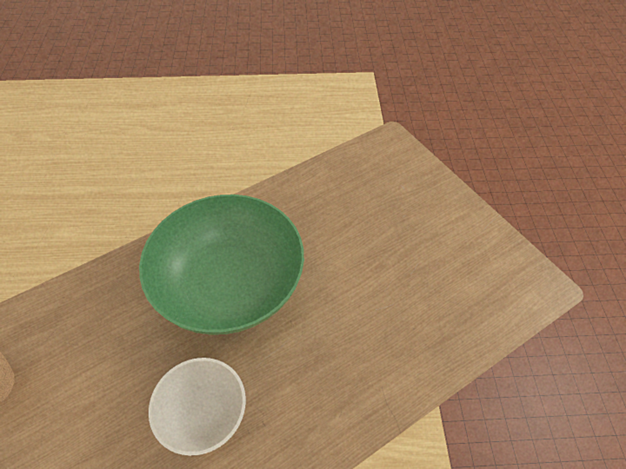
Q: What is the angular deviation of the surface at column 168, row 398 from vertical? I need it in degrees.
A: 27
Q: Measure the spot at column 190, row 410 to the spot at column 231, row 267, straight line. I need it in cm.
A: 18.5
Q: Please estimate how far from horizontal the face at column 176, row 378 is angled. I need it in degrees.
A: 70
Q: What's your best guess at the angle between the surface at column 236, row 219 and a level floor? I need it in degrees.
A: 52
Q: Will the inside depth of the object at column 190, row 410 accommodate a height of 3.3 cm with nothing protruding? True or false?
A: True
